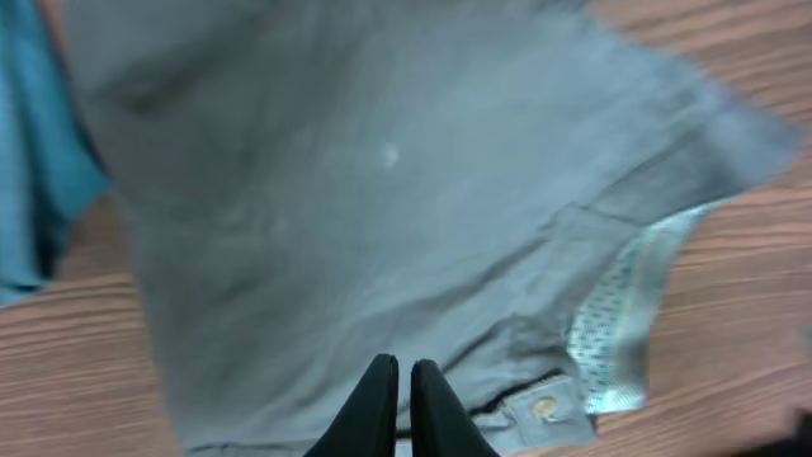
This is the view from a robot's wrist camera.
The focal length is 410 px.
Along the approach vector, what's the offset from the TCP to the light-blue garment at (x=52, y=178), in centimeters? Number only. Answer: 9.6
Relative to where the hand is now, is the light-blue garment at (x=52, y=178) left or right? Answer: left
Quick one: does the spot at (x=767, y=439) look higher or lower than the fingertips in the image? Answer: lower
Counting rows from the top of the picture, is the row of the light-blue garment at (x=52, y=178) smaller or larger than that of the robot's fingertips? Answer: smaller
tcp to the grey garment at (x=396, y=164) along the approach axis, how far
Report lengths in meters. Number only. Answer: 0.142
